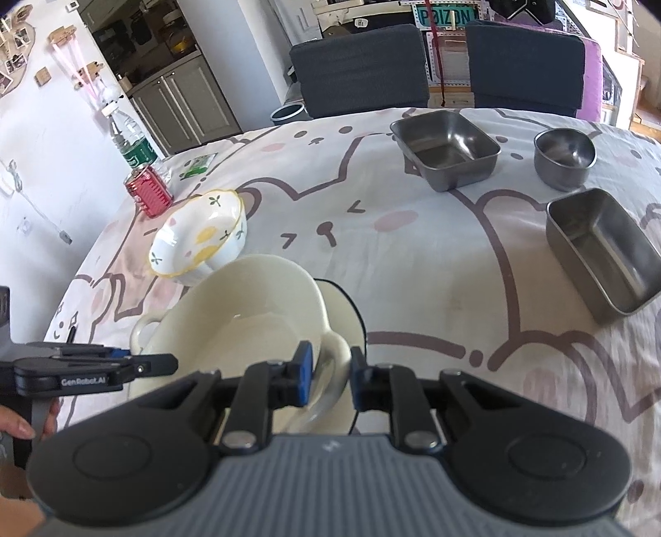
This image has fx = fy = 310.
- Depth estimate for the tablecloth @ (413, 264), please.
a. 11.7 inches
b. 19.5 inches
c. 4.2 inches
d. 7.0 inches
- a
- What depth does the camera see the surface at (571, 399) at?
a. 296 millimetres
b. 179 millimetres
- b
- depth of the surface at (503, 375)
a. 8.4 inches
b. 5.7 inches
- a
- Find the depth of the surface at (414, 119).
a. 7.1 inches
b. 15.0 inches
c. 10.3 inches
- b
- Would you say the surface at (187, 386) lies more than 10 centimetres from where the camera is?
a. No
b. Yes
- a
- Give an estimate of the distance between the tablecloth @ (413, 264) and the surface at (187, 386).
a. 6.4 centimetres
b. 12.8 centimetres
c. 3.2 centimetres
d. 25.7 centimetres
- d
